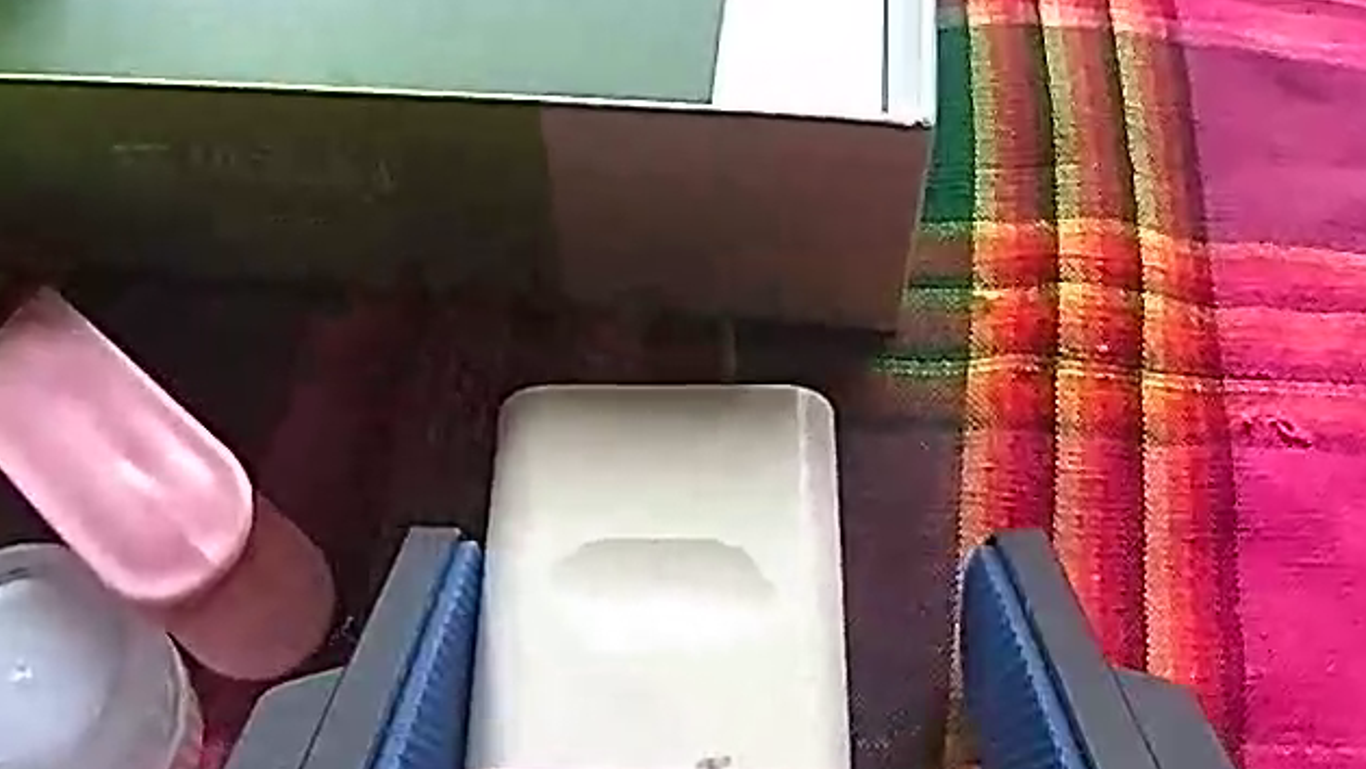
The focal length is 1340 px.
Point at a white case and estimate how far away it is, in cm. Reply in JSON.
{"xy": [669, 611], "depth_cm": 10.8}
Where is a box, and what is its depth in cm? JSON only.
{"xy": [724, 196], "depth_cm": 13.5}
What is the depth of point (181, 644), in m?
0.123
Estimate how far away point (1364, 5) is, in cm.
18.8
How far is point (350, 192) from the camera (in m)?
0.140
